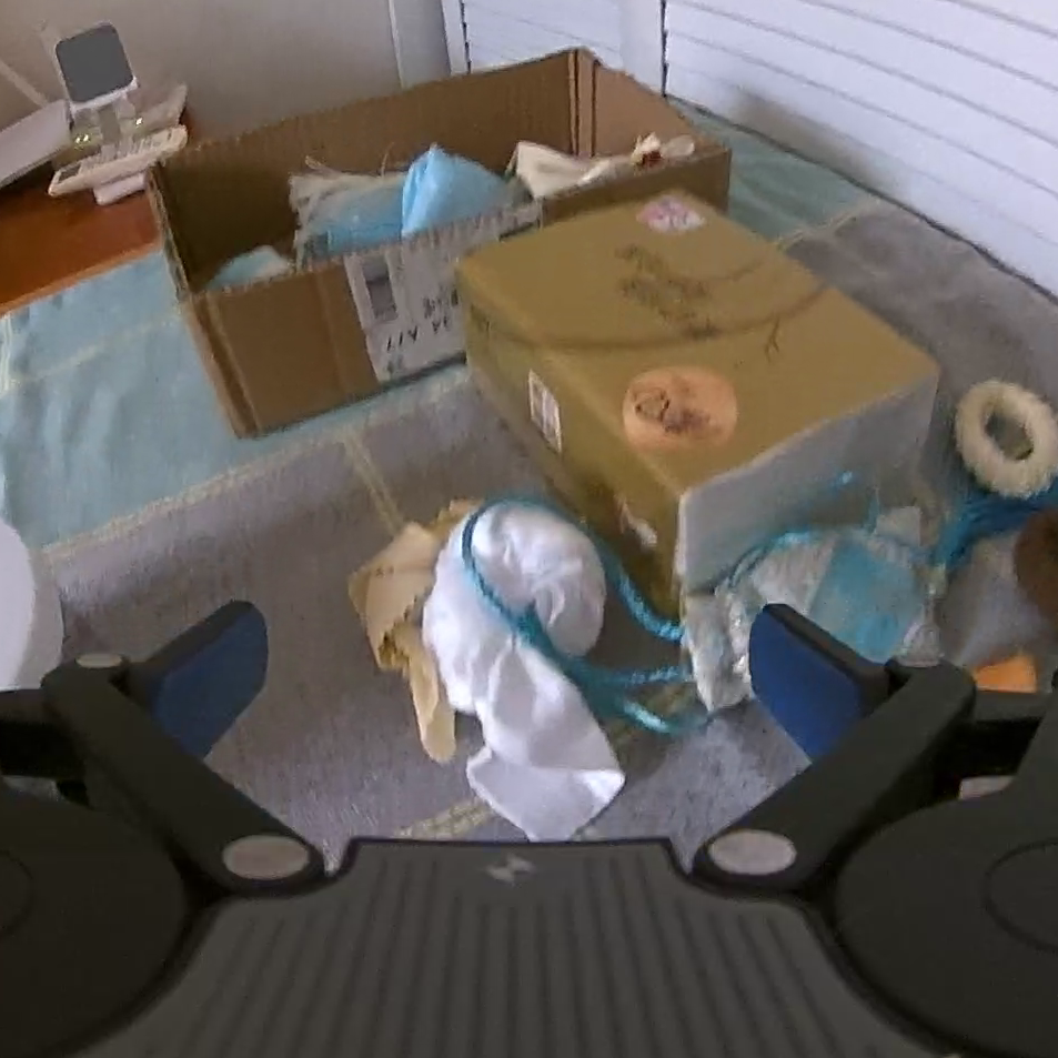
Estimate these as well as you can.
Edge to edge, how wide is the cardboard box seen at 694,390?
[A] 106 millimetres
[B] 231 millimetres
[C] 505 millimetres
Answer: A
Give the depth of the white scrunchie seen at 1008,475 relative to the camera.
[A] 238 millimetres
[B] 66 millimetres
[C] 125 millimetres
Answer: A
